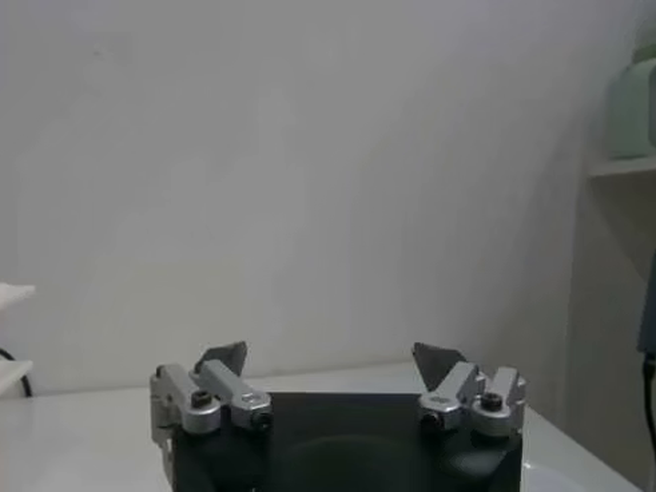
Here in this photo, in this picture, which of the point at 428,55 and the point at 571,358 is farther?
the point at 571,358

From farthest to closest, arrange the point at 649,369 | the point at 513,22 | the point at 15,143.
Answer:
the point at 513,22
the point at 15,143
the point at 649,369

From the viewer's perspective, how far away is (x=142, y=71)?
60.1 centimetres

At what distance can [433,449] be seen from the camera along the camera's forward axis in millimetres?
136

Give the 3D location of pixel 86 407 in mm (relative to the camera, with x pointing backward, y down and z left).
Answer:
(-554, 208, 313)

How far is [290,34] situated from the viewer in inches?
24.64

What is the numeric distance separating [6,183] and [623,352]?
972 mm

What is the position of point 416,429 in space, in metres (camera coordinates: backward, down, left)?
(-0.146, 0.061, -0.029)

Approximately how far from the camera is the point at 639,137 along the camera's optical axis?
2.030 ft

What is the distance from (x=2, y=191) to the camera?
1.921 ft

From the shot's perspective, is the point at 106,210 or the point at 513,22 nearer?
the point at 106,210

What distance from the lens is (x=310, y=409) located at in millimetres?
156

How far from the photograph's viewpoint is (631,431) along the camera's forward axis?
0.753 meters

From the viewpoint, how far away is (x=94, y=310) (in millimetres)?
613

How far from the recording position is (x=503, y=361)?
2.326ft

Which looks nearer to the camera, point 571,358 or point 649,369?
point 649,369

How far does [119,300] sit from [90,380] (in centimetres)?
12.1

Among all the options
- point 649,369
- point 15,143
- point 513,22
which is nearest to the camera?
point 649,369

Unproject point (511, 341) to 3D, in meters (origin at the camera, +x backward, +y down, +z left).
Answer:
(-0.708, 0.151, -0.289)

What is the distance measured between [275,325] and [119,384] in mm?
237

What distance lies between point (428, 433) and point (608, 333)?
728mm

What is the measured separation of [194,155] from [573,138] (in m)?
0.574

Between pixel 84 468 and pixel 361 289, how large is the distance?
1.341 feet
